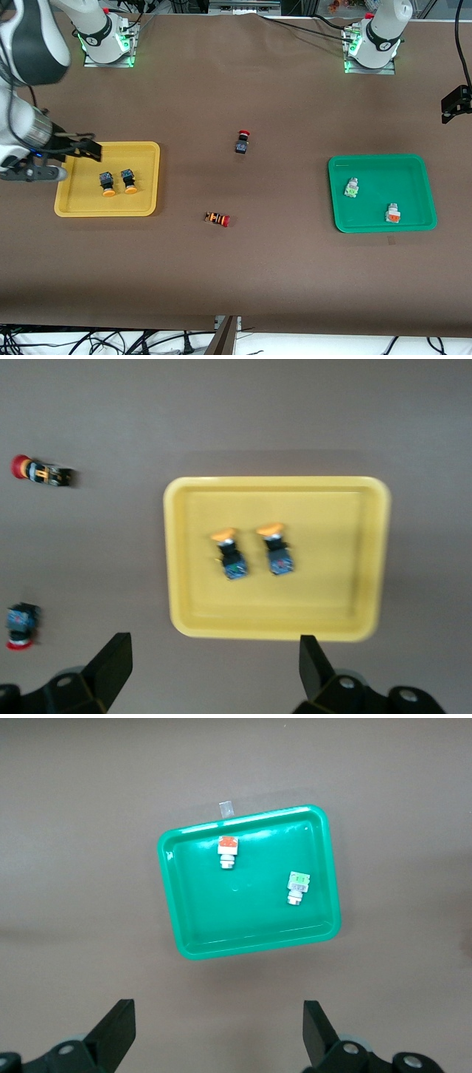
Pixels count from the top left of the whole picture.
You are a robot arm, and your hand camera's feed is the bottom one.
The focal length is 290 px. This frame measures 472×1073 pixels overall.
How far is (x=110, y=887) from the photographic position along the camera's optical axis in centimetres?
60.0

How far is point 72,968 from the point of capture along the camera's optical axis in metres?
0.630

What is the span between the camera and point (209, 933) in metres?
0.601

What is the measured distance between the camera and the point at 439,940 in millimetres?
580

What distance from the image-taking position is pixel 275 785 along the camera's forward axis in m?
0.556

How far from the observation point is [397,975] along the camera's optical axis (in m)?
0.595

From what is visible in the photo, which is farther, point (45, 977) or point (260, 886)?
point (45, 977)

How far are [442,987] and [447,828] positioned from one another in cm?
32.5

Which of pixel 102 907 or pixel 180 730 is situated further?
pixel 102 907

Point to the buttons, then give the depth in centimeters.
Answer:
(229,851), 54.5 centimeters

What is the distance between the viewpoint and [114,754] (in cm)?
56.3

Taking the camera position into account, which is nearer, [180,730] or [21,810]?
[180,730]

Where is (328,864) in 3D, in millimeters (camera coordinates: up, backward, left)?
(64, -543, -172)

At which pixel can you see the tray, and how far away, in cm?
[250,918], 59.3 cm

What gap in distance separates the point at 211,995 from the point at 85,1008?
291mm

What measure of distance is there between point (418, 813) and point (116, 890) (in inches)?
24.65

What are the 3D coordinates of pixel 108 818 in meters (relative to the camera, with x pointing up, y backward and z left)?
(0.164, -0.580, 0.266)

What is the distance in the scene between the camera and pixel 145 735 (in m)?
0.555

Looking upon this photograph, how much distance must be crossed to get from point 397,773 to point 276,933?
0.387m
